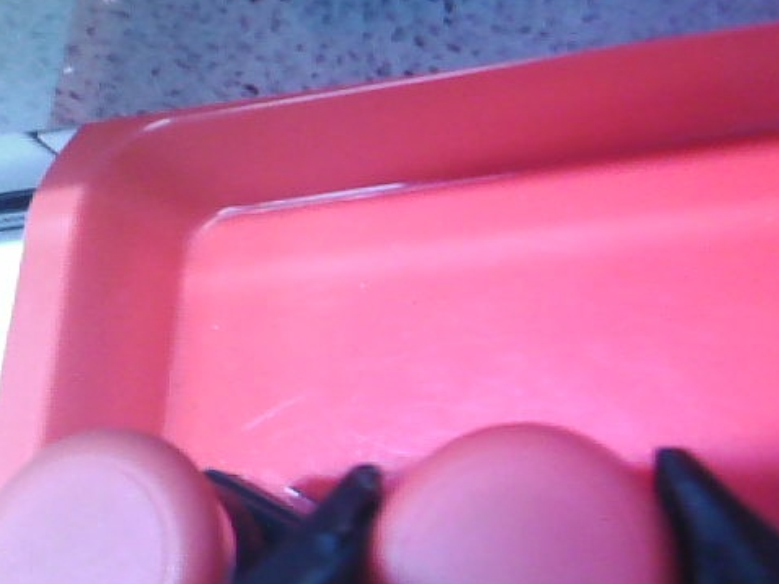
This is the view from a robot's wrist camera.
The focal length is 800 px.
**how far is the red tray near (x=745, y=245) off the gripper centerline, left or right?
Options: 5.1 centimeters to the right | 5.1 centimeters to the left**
5.1 centimeters to the right

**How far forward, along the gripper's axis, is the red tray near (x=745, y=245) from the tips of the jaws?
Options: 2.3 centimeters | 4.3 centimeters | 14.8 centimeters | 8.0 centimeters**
8.0 centimeters

